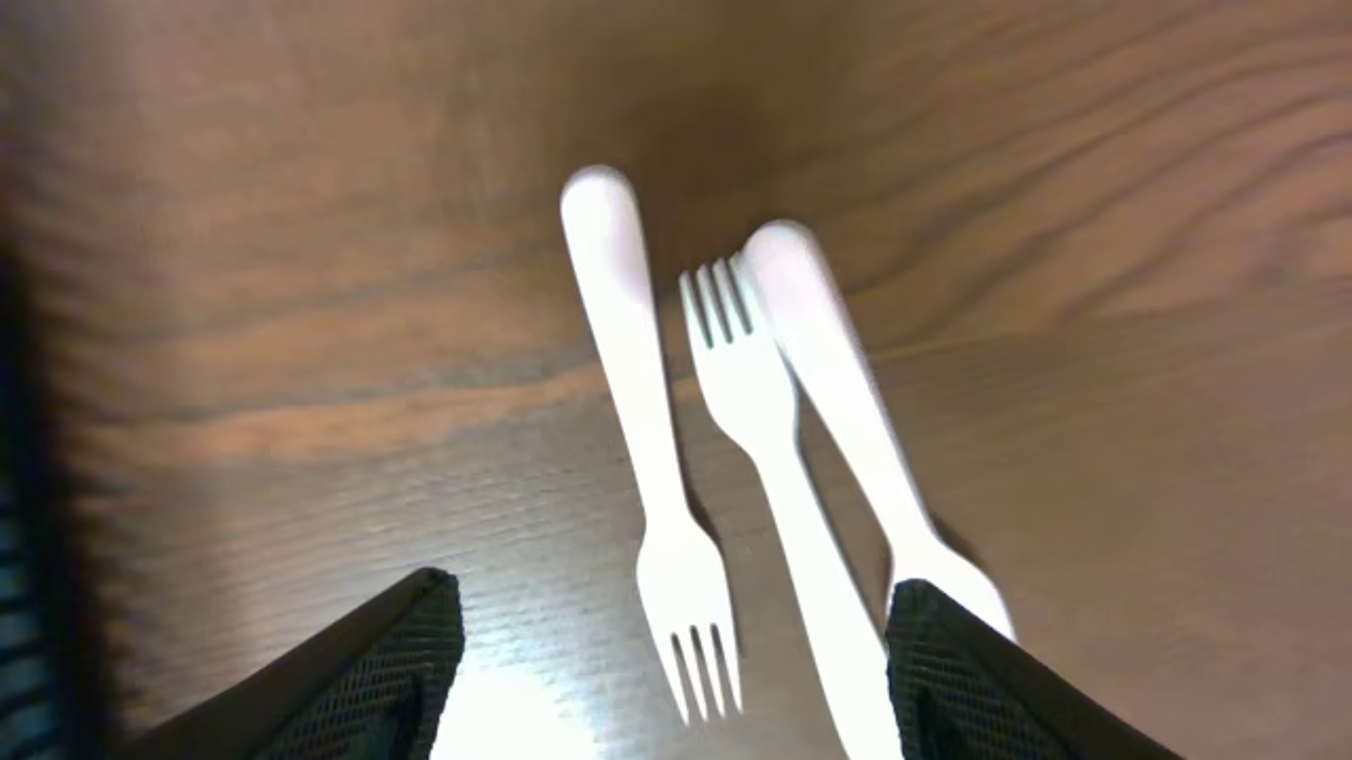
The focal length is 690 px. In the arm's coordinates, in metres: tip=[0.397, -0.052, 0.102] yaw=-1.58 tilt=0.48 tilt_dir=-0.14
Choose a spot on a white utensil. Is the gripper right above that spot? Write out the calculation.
White utensil: pixel (683, 577)
Going straight down, the gripper lands at: (646, 511)
Error right in the image ≈ 0.011 m
Error up in the image ≈ -0.020 m
Image right, in the arm's axes = (cos(yaw), sin(yaw)) = (cos(-1.58), sin(-1.58)) = (-0.009, -1.000)
Image up, in the arm's axes = (-sin(yaw), cos(yaw)) = (1.000, -0.009)
Move = error right × image right + error up × image up = 0.011 × (-0.009, -1.000) + (-0.020) × (1.000, -0.009) = (-0.020, -0.011) m
New position = tip + move = (0.397, -0.052) + (-0.020, -0.011) = (0.377, -0.063) m
Distance to move = √((-0.020)² + (-0.011)²) = 0.023 m
Lined up (within 0.02 m)? 0.023 ≥ 0.02, so no
